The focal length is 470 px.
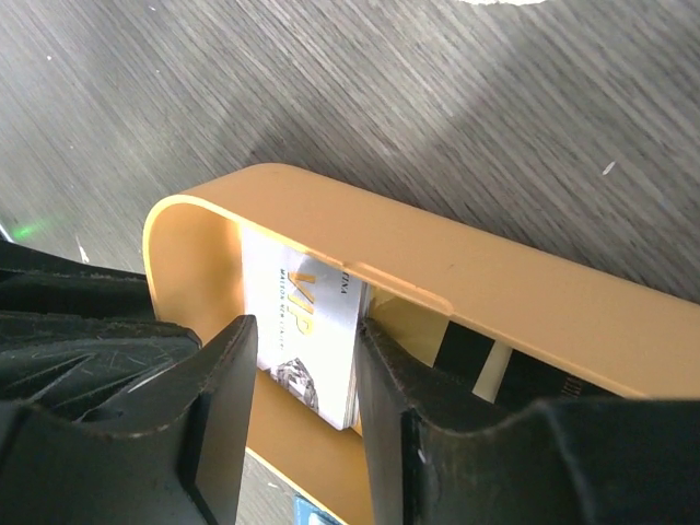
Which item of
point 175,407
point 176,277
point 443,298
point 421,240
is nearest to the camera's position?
point 175,407

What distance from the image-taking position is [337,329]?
0.154 metres

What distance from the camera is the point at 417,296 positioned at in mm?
96

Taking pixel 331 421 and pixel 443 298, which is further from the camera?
pixel 331 421

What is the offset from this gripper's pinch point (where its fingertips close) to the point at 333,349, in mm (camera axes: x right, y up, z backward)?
(9, -9, -11)

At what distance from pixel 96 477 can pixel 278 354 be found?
0.451ft

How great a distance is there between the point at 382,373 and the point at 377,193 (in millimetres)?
64

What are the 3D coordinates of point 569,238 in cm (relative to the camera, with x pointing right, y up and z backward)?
(5.2, 0.6, -11.7)

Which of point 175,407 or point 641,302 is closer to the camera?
point 175,407

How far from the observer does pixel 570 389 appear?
0.381 ft

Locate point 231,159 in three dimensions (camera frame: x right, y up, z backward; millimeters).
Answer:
(-45, 39, -175)

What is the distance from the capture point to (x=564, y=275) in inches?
4.31

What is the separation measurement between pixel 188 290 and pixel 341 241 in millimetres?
83

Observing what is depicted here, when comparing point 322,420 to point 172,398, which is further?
point 322,420

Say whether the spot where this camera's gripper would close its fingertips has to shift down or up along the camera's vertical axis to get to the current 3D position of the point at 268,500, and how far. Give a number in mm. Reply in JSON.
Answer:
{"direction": "down", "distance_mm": 130}

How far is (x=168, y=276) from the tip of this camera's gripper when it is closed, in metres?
0.052

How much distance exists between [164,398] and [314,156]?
0.094 m

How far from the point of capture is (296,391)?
184 mm

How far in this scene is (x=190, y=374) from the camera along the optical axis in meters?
0.093

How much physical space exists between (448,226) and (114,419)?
0.087 meters

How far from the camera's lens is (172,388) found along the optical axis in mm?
84

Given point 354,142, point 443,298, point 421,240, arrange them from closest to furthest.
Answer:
1. point 443,298
2. point 421,240
3. point 354,142

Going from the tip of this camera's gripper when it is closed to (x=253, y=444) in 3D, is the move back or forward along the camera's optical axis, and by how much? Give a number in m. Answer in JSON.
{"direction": "forward", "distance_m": 0.024}

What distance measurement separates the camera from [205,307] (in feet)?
0.586

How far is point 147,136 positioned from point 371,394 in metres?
0.156

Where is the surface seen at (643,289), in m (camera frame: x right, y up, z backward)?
(0.064, -0.006, -0.107)

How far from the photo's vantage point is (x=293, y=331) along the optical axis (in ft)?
0.555
